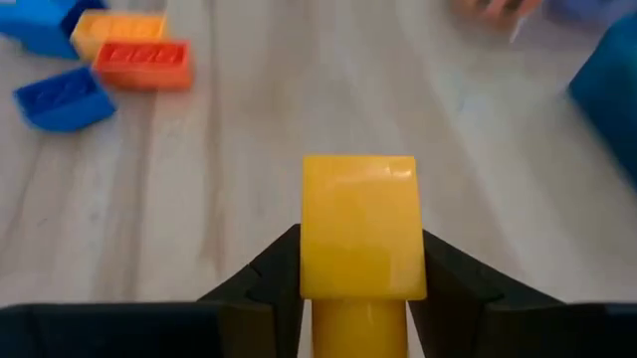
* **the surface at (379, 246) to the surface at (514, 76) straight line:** 31cm
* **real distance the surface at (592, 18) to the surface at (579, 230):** 28cm
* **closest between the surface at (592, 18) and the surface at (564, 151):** the surface at (564, 151)
